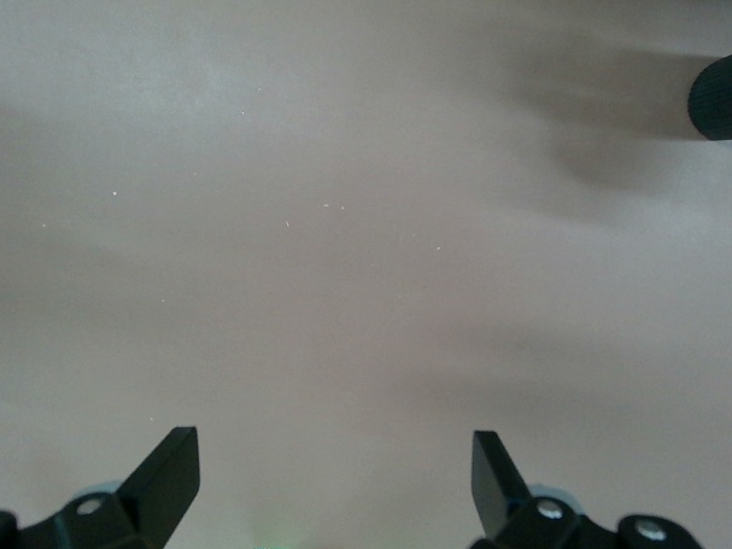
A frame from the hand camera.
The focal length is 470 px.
Give me the range from the camera to the spot at (687, 414).
A. 99.8 centimeters B. 63.5 centimeters C. 157.1 centimeters D. 40.3 centimeters
B. 63.5 centimeters

Tell me the distance from the viewpoint to the spot at (281, 436).
A. 65.0 centimeters B. 46.1 centimeters
A. 65.0 centimeters

Does the spot at (174, 311) lie beyond 48 centimeters of the camera?
A. Yes B. No
A. Yes

Between the spot at (556, 537) and the spot at (191, 75), what's closest to the camera?
A. the spot at (556, 537) B. the spot at (191, 75)
A. the spot at (556, 537)

How far does the spot at (514, 208) lie from the point of view of this shot?
A. 295.5 centimeters B. 172.1 centimeters C. 100.3 centimeters D. 58.4 centimeters
D. 58.4 centimeters

